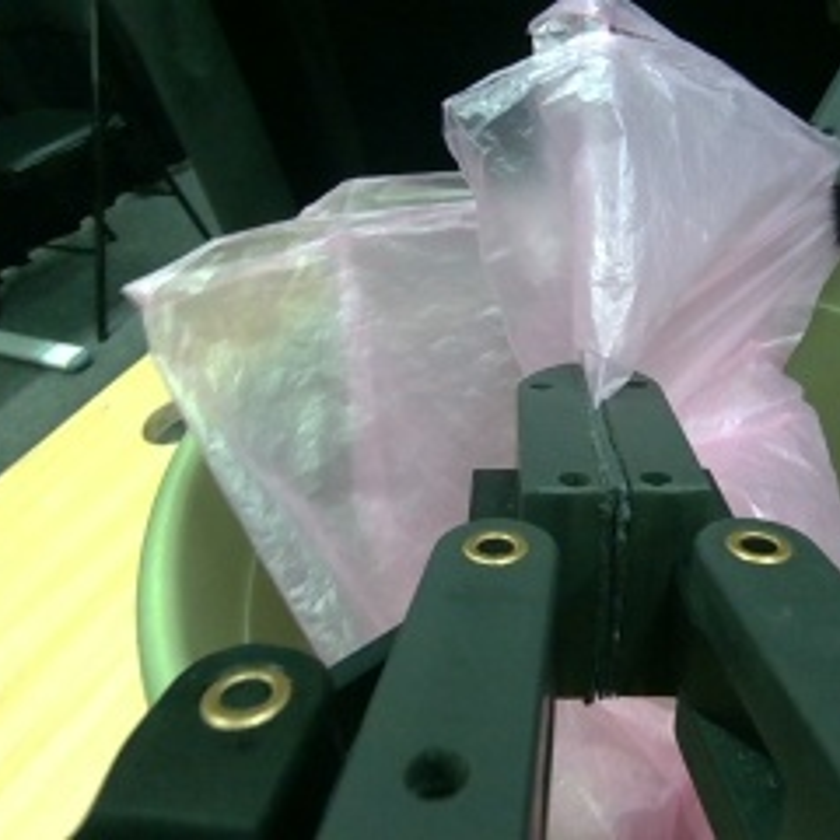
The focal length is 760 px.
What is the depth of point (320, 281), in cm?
15.7
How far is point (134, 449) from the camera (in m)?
0.495
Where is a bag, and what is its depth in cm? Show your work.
Position in the image: (355, 383)
Edge pixels: (163, 370), (825, 278)
Apparent size = √((825 − 163)² + (370 − 278)²) = 668 px
Real size ≈ 13.7 cm
Depth = focal length × real size / apparent size = 760 × 13.7 / 668 = 15.6 cm
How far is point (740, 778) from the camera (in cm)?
7.1
